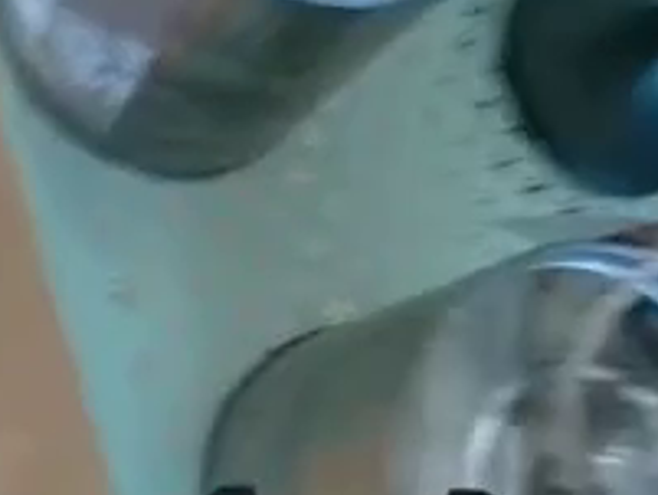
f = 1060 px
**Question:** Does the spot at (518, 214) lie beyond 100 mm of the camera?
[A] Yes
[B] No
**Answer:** [A] Yes

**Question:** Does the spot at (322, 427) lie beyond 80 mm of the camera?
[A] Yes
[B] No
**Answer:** [A] Yes

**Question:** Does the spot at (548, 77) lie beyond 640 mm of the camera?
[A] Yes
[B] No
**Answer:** [B] No

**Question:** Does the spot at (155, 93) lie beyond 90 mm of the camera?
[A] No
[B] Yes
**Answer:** [B] Yes

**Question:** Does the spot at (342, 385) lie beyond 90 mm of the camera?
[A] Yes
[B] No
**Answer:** [A] Yes

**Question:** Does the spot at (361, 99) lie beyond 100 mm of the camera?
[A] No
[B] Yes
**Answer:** [B] Yes

